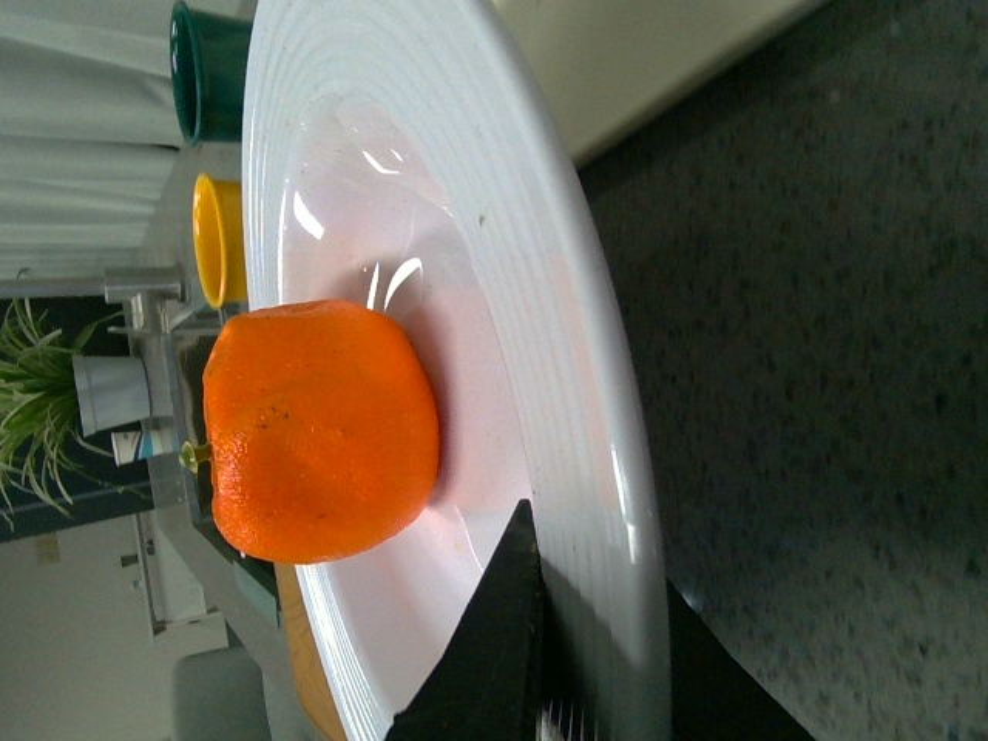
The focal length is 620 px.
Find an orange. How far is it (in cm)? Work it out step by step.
Position in the image: (320, 405)
Edge pixels: (311, 303), (333, 558)
Apparent span = sqrt((333 - 311)^2 + (558 - 303)^2) = 256 px
True span ≈ 6.8 cm
Depth = focal length * true span / apparent span = 620 * 6.8 / 256 = 16.5 cm
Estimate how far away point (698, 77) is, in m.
0.149
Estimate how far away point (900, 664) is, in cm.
13.4
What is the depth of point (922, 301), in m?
0.121
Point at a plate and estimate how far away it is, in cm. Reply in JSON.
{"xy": [412, 192], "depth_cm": 15.5}
